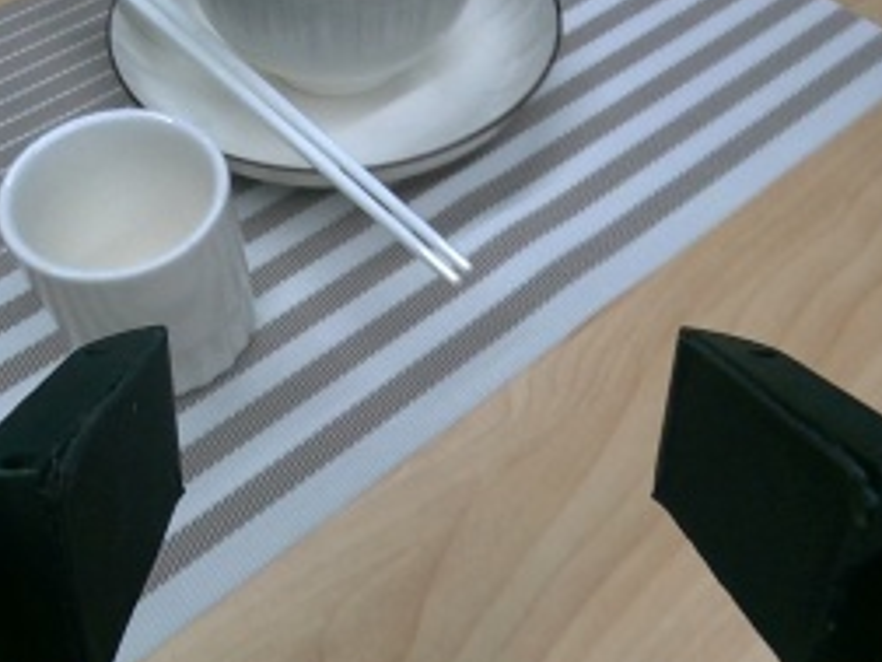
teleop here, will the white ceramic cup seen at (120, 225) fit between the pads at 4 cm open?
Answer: nope
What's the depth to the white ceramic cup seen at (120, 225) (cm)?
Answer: Roughly 24.1 cm.
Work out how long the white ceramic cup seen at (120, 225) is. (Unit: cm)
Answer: Roughly 8.5 cm at its longest.
